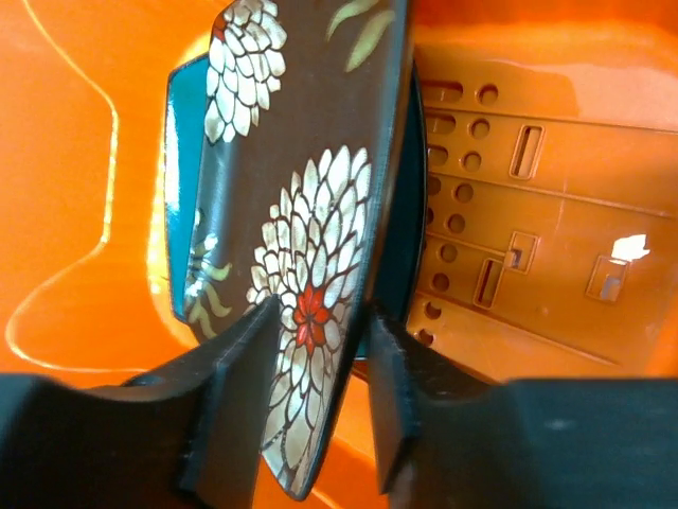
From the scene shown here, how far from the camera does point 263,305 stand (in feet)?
0.440

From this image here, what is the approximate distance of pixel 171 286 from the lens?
0.909 feet

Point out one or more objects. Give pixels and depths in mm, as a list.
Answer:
- black flowered plate (308,191): 180 mm
- orange plastic bin (530,212): 188 mm
- teal plate (182,159): 263 mm

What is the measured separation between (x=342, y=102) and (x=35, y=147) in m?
0.223

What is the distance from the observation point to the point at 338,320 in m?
0.154

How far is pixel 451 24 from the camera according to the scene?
0.196 m

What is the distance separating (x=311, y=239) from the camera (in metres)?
0.176

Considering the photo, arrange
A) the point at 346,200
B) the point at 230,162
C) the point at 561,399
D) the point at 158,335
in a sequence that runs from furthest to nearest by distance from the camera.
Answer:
the point at 158,335
the point at 230,162
the point at 346,200
the point at 561,399

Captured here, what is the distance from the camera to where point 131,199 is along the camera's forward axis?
321 mm

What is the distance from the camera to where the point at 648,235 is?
0.163 metres

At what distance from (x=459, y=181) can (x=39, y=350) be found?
286mm

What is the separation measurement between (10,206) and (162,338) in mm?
136

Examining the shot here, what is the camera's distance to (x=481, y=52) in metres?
0.195

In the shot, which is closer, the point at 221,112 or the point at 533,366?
the point at 533,366

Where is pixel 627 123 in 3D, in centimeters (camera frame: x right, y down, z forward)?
(11.5, -5.5, 16.4)

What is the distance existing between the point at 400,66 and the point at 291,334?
11.5 cm

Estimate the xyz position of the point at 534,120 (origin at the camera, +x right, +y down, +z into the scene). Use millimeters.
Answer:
(87, -63, 185)

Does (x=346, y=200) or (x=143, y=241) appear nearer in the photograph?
(x=346, y=200)
